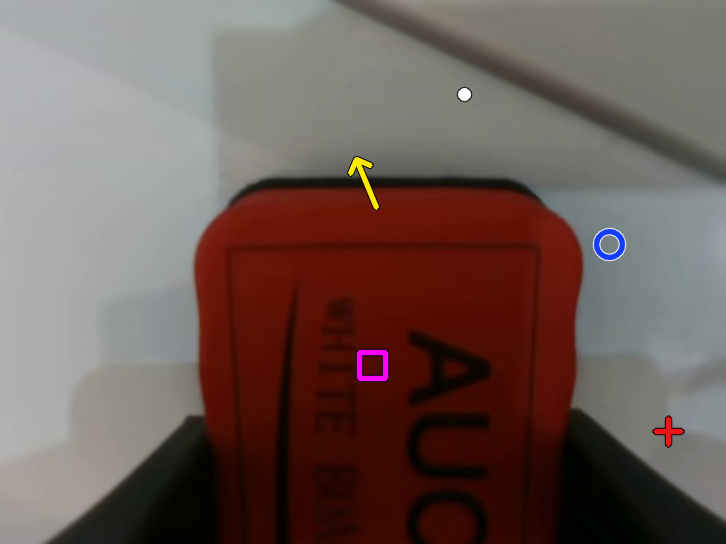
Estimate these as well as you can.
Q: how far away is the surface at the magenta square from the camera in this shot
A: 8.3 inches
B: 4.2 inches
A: B
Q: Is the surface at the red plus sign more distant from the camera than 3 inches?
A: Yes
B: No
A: A
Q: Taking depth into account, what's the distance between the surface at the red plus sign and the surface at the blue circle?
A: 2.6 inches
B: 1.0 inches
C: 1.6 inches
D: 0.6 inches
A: C
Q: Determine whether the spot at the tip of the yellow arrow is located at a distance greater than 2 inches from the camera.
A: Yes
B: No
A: A
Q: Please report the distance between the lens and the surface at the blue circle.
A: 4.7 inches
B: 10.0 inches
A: A
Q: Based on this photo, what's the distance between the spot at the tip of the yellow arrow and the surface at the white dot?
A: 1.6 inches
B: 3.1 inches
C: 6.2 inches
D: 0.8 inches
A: D
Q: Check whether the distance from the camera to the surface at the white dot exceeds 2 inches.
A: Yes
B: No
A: A
